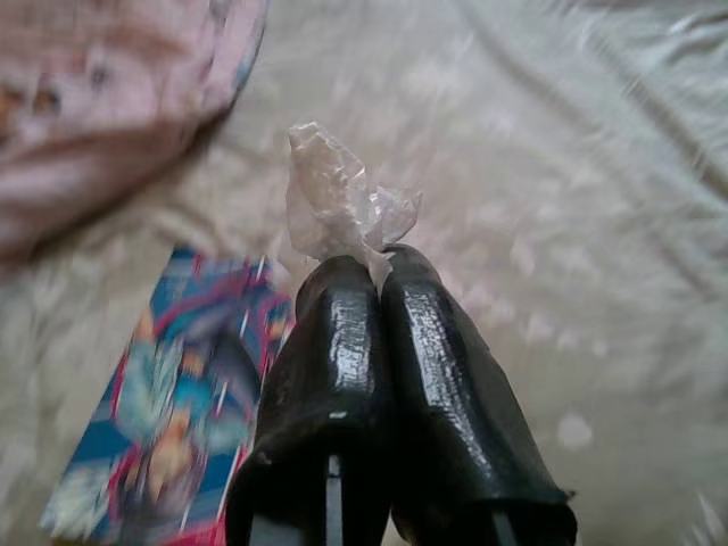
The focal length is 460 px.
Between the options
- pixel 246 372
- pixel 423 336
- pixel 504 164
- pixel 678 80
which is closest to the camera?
pixel 423 336

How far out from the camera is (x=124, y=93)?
0.522 metres

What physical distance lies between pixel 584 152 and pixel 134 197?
0.445 metres

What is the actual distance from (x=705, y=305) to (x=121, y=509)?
1.370 feet

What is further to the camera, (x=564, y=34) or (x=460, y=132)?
(x=564, y=34)

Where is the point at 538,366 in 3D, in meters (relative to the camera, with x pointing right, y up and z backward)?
(0.124, -0.065, -0.316)

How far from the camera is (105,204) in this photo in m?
0.420

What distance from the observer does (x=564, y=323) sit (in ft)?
1.104

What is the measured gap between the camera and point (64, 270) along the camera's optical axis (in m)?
0.384

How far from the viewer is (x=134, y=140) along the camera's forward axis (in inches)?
16.75

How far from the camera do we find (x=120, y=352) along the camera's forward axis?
13.03 inches

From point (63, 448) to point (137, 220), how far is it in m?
0.204

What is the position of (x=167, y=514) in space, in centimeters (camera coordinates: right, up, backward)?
(-10.7, -13.5, -25.6)

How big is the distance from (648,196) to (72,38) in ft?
2.338

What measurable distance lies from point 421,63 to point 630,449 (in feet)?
1.612

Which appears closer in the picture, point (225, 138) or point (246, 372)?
point (246, 372)

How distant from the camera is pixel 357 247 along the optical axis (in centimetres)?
9.1

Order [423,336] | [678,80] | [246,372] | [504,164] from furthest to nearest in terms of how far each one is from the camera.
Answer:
[678,80] > [504,164] > [246,372] > [423,336]

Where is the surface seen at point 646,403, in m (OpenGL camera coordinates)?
(0.189, -0.086, -0.298)

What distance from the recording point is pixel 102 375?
320 millimetres

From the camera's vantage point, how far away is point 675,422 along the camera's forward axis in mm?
291

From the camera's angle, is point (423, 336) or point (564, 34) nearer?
point (423, 336)

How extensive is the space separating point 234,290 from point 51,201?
0.181m
